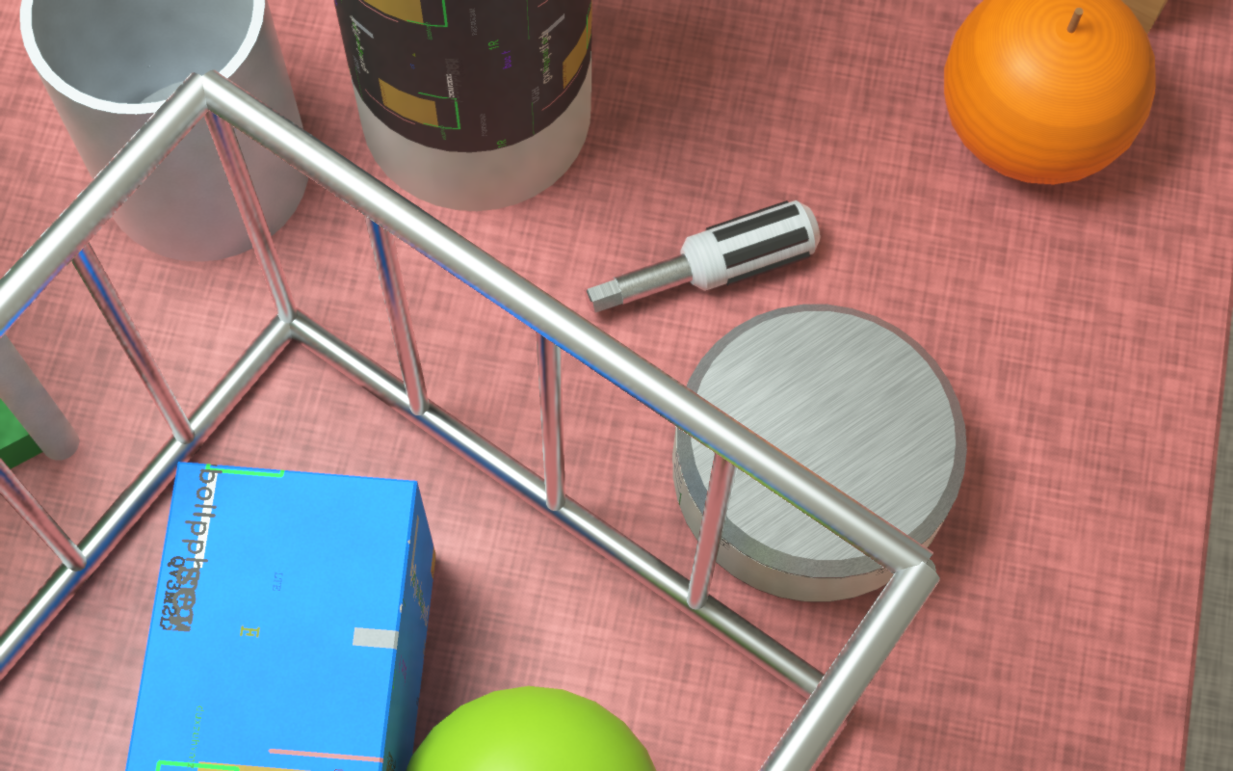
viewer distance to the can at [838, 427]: 558 mm
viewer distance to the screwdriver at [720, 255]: 596 mm
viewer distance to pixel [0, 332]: 440 mm
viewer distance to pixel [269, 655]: 494 mm
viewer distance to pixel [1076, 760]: 559 mm
